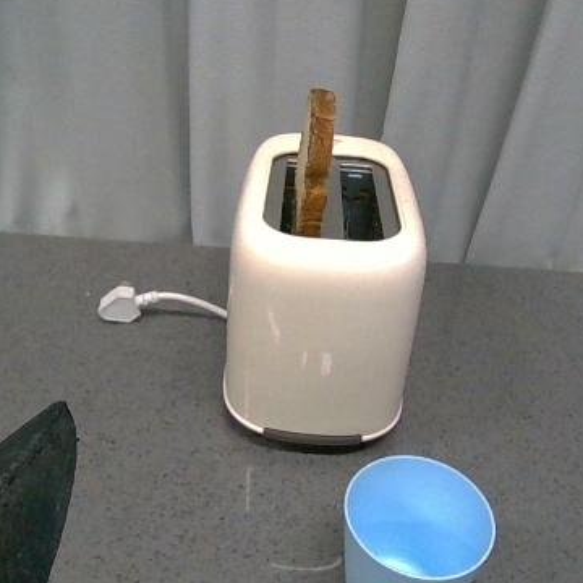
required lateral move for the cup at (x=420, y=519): Right
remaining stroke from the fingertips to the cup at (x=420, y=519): 0.190 m
